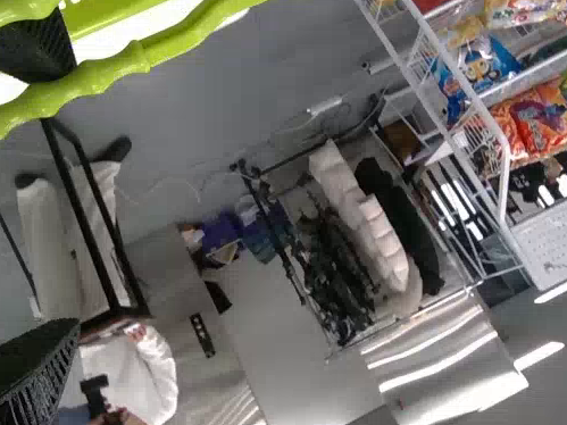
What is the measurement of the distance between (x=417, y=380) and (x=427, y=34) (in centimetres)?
290.4

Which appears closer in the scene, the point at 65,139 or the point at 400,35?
the point at 65,139

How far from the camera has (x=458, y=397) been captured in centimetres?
344.2

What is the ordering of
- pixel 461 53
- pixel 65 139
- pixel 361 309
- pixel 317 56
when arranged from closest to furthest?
pixel 461 53 → pixel 65 139 → pixel 317 56 → pixel 361 309

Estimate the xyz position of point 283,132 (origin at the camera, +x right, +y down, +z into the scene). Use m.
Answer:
(-0.003, -0.568, 3.167)

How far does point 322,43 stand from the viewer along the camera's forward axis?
2428mm

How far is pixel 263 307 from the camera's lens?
4785 millimetres

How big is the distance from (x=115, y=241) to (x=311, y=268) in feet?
5.062

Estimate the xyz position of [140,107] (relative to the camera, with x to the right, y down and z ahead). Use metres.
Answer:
(-0.710, -0.522, 2.171)

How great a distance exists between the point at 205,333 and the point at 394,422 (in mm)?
1605

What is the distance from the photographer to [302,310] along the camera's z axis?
4.722 meters

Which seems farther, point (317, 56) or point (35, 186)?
point (317, 56)

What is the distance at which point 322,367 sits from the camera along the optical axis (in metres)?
4.572

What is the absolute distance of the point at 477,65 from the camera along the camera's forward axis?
4.470ft

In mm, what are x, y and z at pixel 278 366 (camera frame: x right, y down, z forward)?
(-50, 1595, 4633)

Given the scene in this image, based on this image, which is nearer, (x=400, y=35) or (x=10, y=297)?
(x=400, y=35)

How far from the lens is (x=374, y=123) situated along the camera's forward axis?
3.760 m

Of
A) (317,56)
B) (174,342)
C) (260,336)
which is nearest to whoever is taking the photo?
(317,56)

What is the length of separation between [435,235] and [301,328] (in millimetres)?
1955

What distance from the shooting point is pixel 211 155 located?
2.971m

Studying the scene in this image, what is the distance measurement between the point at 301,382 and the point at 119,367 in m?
3.021

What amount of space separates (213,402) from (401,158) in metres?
2.462

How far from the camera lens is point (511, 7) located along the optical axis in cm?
130.4
